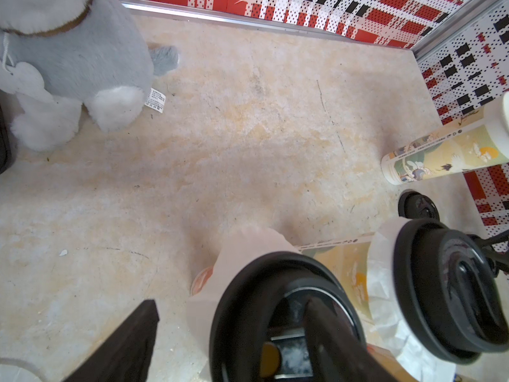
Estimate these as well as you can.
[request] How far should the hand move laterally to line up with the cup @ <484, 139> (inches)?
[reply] 13.3 to the right
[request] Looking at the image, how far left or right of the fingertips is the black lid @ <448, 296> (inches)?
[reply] 5.2 to the right
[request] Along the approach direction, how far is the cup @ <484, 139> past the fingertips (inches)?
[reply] 8.6
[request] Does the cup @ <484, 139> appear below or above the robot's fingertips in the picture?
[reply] above
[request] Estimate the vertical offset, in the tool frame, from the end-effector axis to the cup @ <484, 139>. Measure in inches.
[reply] 0.5 up
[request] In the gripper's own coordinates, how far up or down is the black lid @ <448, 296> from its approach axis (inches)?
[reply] 1.0 down
